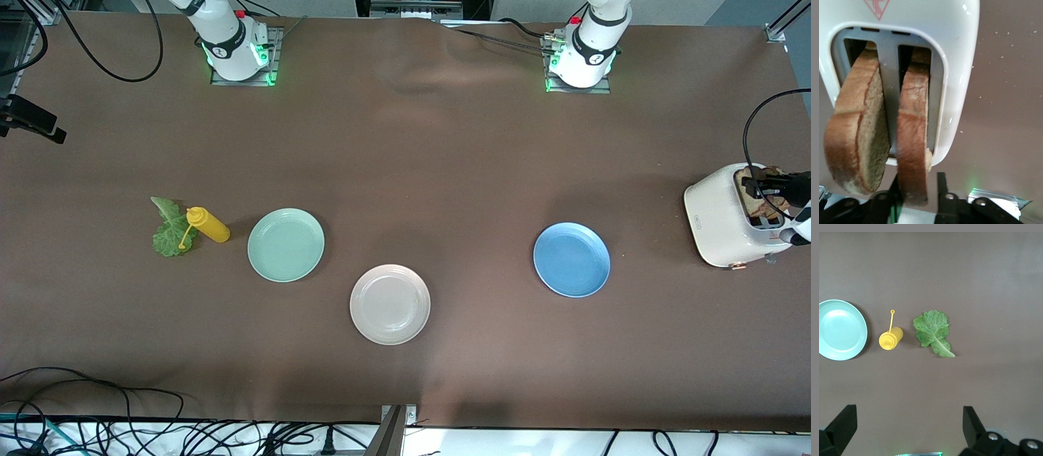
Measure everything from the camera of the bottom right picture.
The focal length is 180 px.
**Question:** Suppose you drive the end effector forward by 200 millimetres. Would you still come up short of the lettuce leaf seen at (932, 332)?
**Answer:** Yes.

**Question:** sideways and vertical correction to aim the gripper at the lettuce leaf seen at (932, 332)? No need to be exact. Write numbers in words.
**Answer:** Right forty-five millimetres, up forty-eight millimetres.

